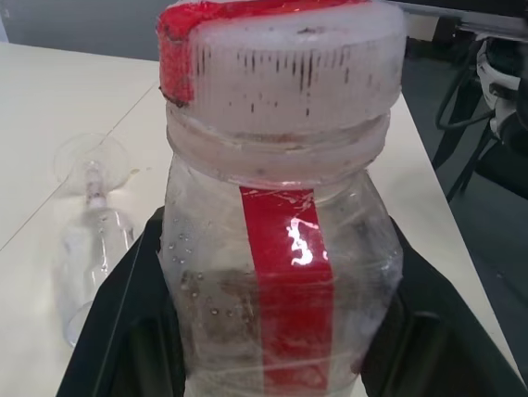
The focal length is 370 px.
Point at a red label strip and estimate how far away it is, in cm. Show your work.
Pixel: (294, 272)
Edge pixels: (258, 293), (333, 284)
Size in pixels = √((333 - 258)² + (293 - 284)²) = 76 px
Physical size ≈ 1.2 cm
Distance from the camera = focal length × physical size / size in pixels = 370 × 1.2 / 76 = 5.8 cm
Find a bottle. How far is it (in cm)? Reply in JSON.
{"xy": [282, 255], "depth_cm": 5.7}
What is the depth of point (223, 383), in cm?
6.8
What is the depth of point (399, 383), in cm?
6.3
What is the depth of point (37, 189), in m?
0.35
